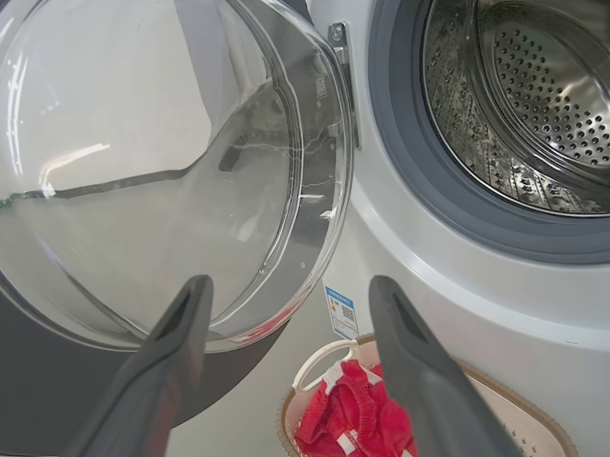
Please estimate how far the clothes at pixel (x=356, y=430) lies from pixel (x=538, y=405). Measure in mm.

193 millimeters

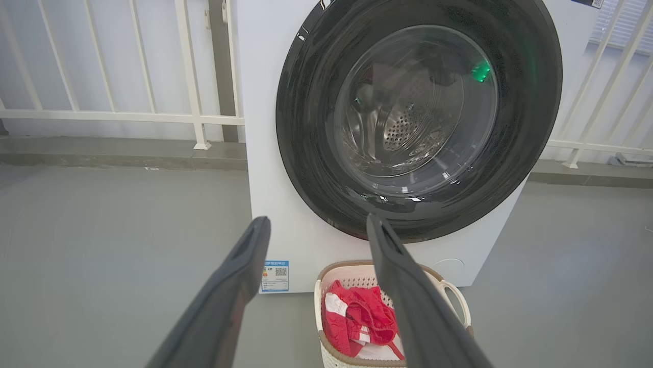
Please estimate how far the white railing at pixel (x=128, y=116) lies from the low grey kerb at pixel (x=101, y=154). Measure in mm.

200 millimeters

